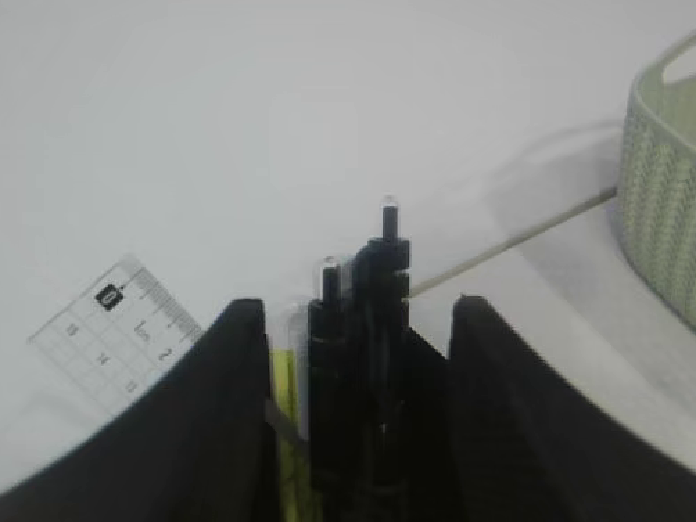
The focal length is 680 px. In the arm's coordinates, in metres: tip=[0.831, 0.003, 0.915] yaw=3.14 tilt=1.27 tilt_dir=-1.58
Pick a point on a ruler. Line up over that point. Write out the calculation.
Ruler: at (125, 331)
Where the gripper would land: below the image
Offset right in the image ≈ -0.054 m
Offset up in the image ≈ 0.027 m
Image right, in the arm's axes = (cos(yaw), sin(yaw)) = (cos(3.14), sin(3.14)) = (-1.000, 0.002)
Image up, in the arm's axes = (-sin(yaw), cos(yaw)) = (-0.002, -1.000)
Move = offset right * image right + offset up * image up = -0.054 * (-1.000, 0.002) + 0.027 * (-0.002, -1.000) = (0.054, -0.027) m
New position = tip + move = (0.831, 0.003) + (0.054, -0.027) = (0.885, -0.024) m
Length of the move = sqrt(0.054^2 + (-0.027)^2) = 0.060 m
Lined up to begin with (within 0.02 m)? 0.060 >= 0.02, so no
